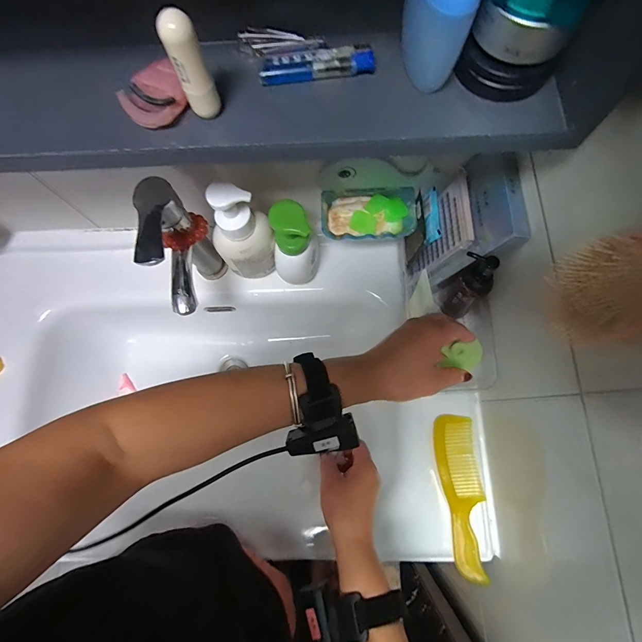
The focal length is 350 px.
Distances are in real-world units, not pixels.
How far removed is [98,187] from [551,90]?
0.551 metres

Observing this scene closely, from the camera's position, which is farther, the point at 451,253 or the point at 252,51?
the point at 451,253

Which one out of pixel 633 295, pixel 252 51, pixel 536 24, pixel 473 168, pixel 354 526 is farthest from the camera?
pixel 473 168

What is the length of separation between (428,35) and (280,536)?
563mm

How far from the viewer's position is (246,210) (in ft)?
1.442

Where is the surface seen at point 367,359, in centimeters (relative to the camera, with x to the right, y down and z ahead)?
(4.4, 3.7, 32.9)

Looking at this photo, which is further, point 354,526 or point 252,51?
point 354,526

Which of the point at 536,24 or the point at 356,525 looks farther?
the point at 356,525

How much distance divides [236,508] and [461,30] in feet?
1.848

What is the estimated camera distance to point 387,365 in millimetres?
328

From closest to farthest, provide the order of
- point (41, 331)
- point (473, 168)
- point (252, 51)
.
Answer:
point (252, 51) < point (473, 168) < point (41, 331)

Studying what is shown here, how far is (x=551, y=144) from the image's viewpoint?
257 millimetres

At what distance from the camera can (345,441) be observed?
0.337 m

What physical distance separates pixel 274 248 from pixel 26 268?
0.459 metres

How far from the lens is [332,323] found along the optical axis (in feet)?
2.281

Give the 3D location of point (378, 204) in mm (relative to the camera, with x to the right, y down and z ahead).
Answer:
(81, -164, 488)

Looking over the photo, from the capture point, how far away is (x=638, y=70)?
0.210m

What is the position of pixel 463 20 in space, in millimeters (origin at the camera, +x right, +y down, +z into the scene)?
(86, -180, 209)

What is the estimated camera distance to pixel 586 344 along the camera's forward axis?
286 mm

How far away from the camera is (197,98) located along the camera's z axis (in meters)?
0.241

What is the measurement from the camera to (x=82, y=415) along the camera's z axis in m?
0.258

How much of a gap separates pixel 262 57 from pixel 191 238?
0.805 feet

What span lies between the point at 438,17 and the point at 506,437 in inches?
20.72
